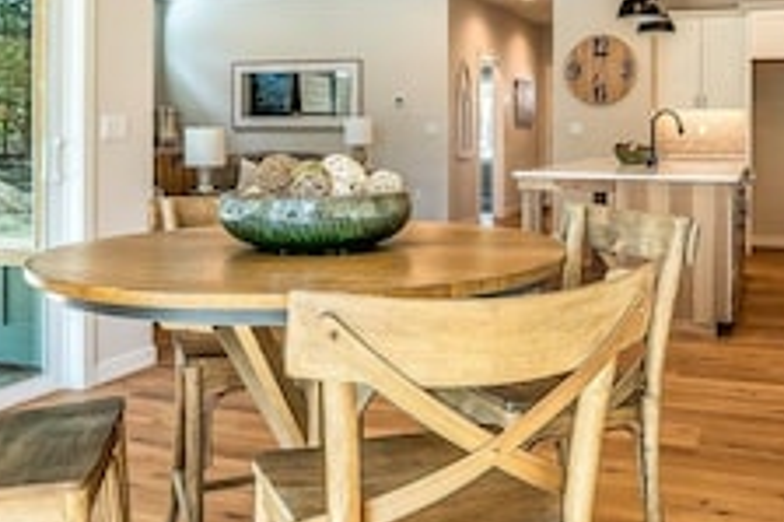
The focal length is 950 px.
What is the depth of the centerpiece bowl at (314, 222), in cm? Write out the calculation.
Endpoints: (220, 222), (410, 220)
Real size: about 39.6 cm
Size in the image = sqrt((410 - 220)^2 + (222 - 220)^2) = 190 px
Distance from the camera = focal length * real size / size in the image = 950 * 39.6 / 190 = 198.0 cm
